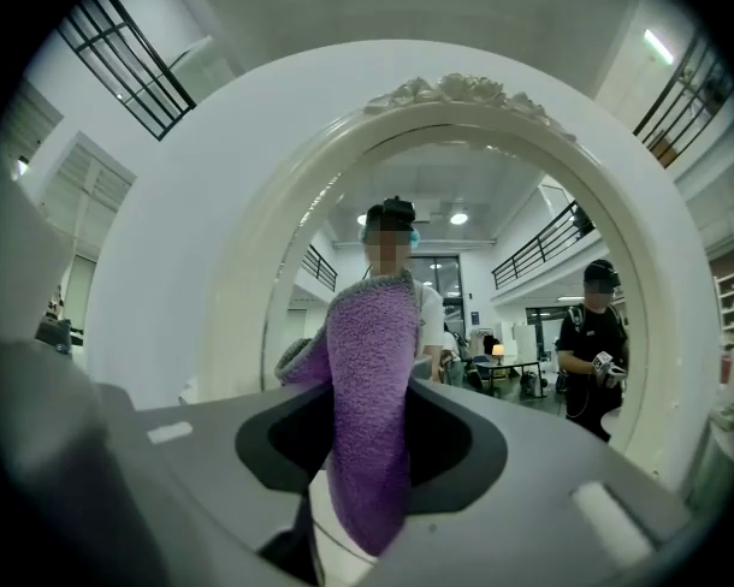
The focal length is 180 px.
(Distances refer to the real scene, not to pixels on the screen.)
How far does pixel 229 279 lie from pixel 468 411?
0.638 ft

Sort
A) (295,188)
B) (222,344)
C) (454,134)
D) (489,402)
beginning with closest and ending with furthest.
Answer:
(489,402)
(222,344)
(295,188)
(454,134)

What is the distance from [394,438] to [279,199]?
203mm

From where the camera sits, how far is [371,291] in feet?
0.331

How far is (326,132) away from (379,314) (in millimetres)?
212

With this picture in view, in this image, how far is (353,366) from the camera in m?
0.093

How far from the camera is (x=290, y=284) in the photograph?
176 millimetres

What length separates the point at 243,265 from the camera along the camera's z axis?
14.4cm

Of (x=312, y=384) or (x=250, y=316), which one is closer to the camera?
(x=312, y=384)

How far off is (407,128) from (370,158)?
0.066m

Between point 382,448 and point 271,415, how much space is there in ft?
0.203

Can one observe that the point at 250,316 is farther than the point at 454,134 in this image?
No

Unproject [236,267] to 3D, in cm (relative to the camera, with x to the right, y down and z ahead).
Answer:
(-11.8, -2.3, 14.5)

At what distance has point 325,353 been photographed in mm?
105

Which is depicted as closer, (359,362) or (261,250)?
(359,362)

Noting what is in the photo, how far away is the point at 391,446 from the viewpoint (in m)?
0.082

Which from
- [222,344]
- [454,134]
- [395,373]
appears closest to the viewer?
[395,373]

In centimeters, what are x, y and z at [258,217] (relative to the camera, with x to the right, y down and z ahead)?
(-10.3, -7.1, 15.0)

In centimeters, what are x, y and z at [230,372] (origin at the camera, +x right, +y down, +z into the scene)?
(-10.9, 6.2, 12.0)

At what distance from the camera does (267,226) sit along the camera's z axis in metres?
0.149

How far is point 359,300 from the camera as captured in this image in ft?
0.330

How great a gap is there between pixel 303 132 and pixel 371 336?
259 mm

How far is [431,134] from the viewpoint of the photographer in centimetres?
19.3
